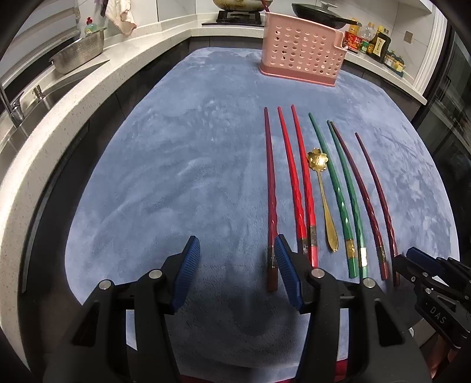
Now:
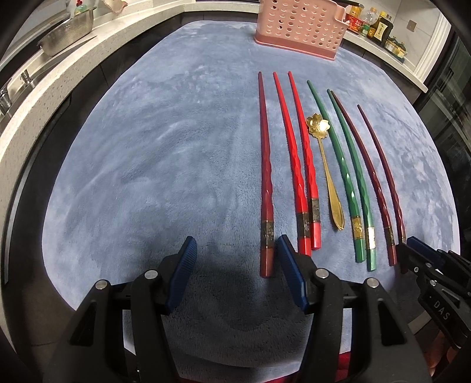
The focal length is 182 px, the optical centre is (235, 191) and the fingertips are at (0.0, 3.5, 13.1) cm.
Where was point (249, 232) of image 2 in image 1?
[258, 255]
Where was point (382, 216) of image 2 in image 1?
[375, 237]
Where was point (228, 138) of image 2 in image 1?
[240, 175]
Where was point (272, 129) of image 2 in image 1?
[277, 165]
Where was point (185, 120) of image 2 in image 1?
[201, 157]
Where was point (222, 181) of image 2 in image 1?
[235, 213]
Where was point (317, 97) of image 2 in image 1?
[317, 130]
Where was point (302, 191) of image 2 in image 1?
[302, 220]
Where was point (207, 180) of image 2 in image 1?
[223, 212]
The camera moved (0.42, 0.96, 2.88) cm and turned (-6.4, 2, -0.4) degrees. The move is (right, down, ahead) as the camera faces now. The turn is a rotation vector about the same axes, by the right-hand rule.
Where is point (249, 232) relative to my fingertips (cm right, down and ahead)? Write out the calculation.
In image 1: (258, 255)
Lens distortion: small
With the camera's turn undone = (258, 255) rotated by (6.4, -2, 0.4) degrees = (251, 233)
Parallax in x = 251 − 249 = 2 px, too small to triangulate
Estimated depth ≈ 12.7 cm
Right of the camera = (x − centre x) × depth / focal length = (249 − 235) × 12.7 / 182 = 1.0 cm
Down from the camera = (y − centre y) × depth / focal length = (232 − 191) × 12.7 / 182 = 2.9 cm
Offset = (right, down, depth) − fingertips = (1.0, 2.9, 12.7) − (0.0, 3.5, 13.1) = (1.0, -0.6, -0.4) cm
Between the fingers? yes
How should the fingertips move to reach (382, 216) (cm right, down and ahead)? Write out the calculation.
In image 1: (375, 237)
Lens distortion: noticeable, but triangulation still works here
With the camera's turn undone = (375, 237) rotated by (6.4, -2, 0.4) degrees = (362, 216)
Parallax in x = 362 − 382 = -20 px
Pixels from centre = 362 − 235 = 127 px
Depth = (focal length × move right − pixels from centre × move ahead) / parallax = (182 × 0.42 − 127 × 2.88) / (-20) = (76.44 − 365.76) / (-20) = -289.32 / (-20) = 14.5 cm
Right of the camera ≈ 15.7 cm
Down from the camera ≈ 2.7 cm
Offset = (right, down, depth) − fingertips = (15.7, 2.7, 14.5) − (0.0, 3.5, 13.1) = (15.7, -0.8, 1.4) cm
Between the fingers? no
